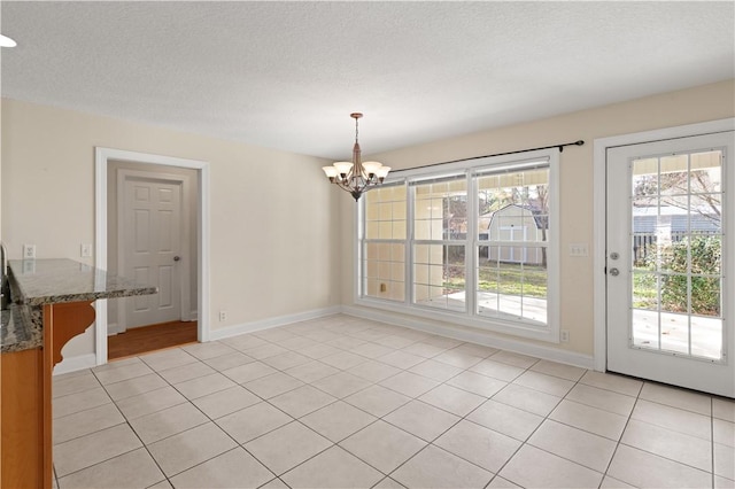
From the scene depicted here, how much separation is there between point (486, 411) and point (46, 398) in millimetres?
2478

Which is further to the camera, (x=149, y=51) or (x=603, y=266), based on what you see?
(x=603, y=266)

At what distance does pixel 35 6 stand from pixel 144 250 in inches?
150

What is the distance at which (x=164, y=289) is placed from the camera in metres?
5.34

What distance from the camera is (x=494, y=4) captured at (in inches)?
71.6

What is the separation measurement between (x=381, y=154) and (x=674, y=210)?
3.42 meters

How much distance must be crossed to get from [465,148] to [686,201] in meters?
2.12

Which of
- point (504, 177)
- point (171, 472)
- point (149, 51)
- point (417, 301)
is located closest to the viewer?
point (171, 472)

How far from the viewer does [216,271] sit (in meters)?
4.39

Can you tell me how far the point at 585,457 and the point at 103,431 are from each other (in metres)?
2.96

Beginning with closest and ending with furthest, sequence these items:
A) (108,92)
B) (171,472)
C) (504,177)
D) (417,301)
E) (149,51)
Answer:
(171,472) < (149,51) < (108,92) < (504,177) < (417,301)

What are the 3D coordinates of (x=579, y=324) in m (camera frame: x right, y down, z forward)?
(2.05, 0.77, 3.50)

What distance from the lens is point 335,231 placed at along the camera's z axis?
19.0 feet

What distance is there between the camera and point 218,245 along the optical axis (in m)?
4.39

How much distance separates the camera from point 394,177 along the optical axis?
5.09 metres

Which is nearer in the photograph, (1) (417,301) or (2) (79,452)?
(2) (79,452)

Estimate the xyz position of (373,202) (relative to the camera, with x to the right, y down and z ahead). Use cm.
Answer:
(10, -64, 555)

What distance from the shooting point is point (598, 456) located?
2.08 m

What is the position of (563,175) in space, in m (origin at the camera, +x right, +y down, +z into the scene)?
(1.94, -0.69, 3.58)

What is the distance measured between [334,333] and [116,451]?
2.72m

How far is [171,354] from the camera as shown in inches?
152

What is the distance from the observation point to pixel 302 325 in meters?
5.02

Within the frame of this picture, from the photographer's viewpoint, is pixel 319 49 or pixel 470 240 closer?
pixel 319 49
